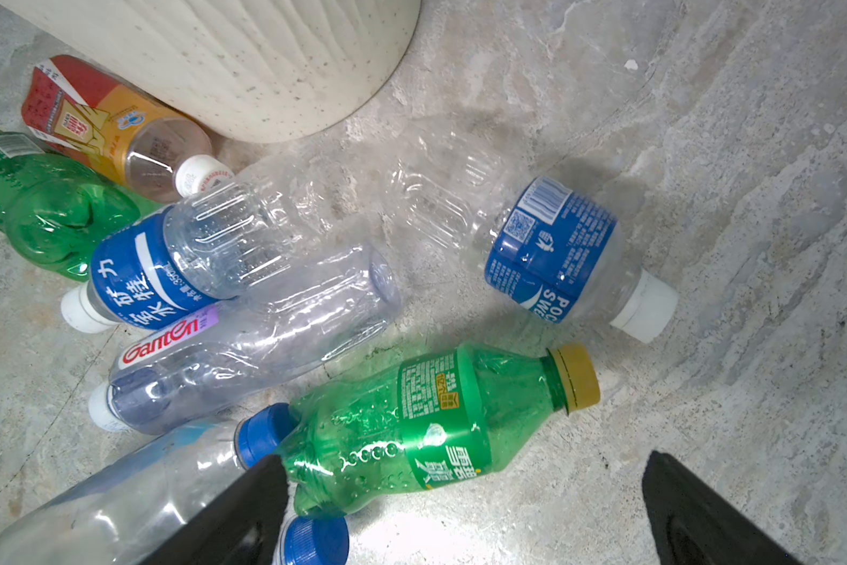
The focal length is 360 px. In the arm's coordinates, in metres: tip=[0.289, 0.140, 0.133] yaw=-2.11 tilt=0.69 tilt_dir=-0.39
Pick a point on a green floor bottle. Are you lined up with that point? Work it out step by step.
Green floor bottle: at (423, 419)
Spot straight below the gripper: (478, 425)
Gap right in the image ≈ -0.024 m
Gap up in the image ≈ 0.002 m
Image right, in the arm's axes = (cos(yaw), sin(yaw)) = (cos(-2.11), sin(-2.11)) = (-0.513, -0.858)
Image up, in the arm's axes = (-sin(yaw), cos(yaw)) = (0.858, -0.513)
Move = gap right × image right + gap up × image up = -0.024 × (-0.513, -0.858) + 0.002 × (0.858, -0.513) = (0.014, 0.020) m
Goal = tip + move = (0.289, 0.140) + (0.014, 0.020) = (0.303, 0.160) m
Distance to move = √(0.014² + 0.020²) = 0.024 m
Lined up (within 0.02 m)? 0.024 ≥ 0.02, so no
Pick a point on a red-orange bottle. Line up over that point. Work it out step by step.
Red-orange bottle: at (101, 118)
Spot straight below the gripper: (478, 425)
Gap right in the image ≈ -0.228 m
Gap up in the image ≈ 0.162 m
Image right, in the arm's axes = (cos(yaw), sin(yaw)) = (cos(-2.11), sin(-2.11)) = (-0.513, -0.858)
Image up, in the arm's axes = (-sin(yaw), cos(yaw)) = (0.858, -0.513)
Move = gap right × image right + gap up × image up = -0.228 × (-0.513, -0.858) + 0.162 × (0.858, -0.513) = (0.256, 0.113) m
Goal = tip + move = (0.289, 0.140) + (0.256, 0.113) = (0.545, 0.253) m
Distance to move = √(0.256² + 0.113²) = 0.280 m
Lined up before moving (within 0.02 m)? 0.280 ≥ 0.02, so no
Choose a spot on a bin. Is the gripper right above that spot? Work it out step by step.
Bin: at (245, 35)
Spot straight below the gripper: (478, 425)
Gap right in the image ≈ -0.110 m
Gap up in the image ≈ 0.173 m
Image right, in the arm's axes = (cos(yaw), sin(yaw)) = (cos(-2.11), sin(-2.11)) = (-0.513, -0.858)
Image up, in the arm's axes = (-sin(yaw), cos(yaw)) = (0.858, -0.513)
Move = gap right × image right + gap up × image up = -0.110 × (-0.513, -0.858) + 0.173 × (0.858, -0.513) = (0.205, 0.006) m
Goal = tip + move = (0.289, 0.140) + (0.205, 0.006) = (0.494, 0.146) m
Distance to move = √(0.205² + 0.006²) = 0.205 m
Lined up (within 0.02 m)? 0.205 ≥ 0.02, so no
